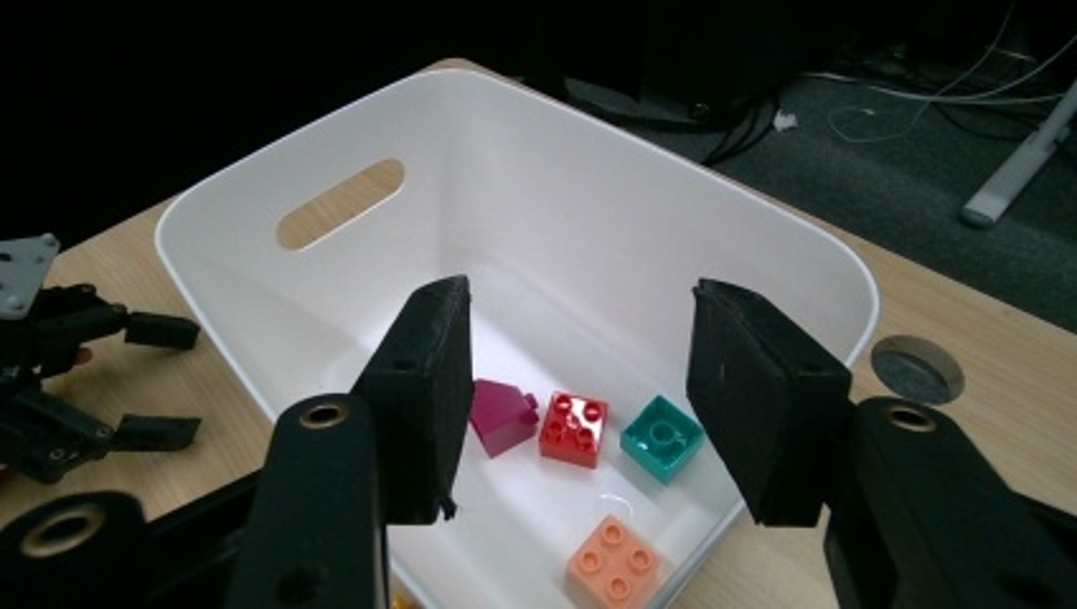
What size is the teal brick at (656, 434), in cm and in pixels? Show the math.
Physical span ≈ 3.2 cm
Edges: (639, 420), (688, 460)
Span in the image = √((688 − 639)² + (460 − 420)²) = 63 px
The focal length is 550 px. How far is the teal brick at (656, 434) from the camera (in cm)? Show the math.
Distance = focal length × physical span ÷ span in the image = 550 × 3.2 ÷ 63 = 27.9 cm
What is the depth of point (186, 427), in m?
0.320
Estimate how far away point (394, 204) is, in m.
0.338
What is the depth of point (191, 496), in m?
0.315
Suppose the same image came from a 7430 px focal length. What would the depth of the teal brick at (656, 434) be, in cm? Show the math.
Distance = focal length × physical span ÷ span in the image = 7430 × 3.2 ÷ 63 = 377.4 cm
